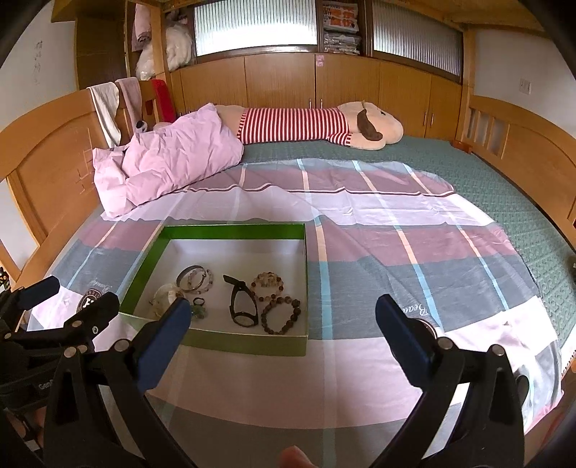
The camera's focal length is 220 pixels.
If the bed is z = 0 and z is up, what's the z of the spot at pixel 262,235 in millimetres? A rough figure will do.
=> 49
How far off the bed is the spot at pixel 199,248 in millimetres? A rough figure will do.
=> 16
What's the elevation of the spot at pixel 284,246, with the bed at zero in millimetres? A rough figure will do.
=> 23
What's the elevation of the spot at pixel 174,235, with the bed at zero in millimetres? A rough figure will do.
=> 51
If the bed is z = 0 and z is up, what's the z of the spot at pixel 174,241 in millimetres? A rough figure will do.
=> 34
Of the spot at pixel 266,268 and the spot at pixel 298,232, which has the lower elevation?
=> spot at pixel 266,268
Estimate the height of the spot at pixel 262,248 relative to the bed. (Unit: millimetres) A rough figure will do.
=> 18
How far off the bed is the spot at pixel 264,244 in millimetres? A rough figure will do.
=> 28
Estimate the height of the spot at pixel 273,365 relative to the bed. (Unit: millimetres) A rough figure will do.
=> 0
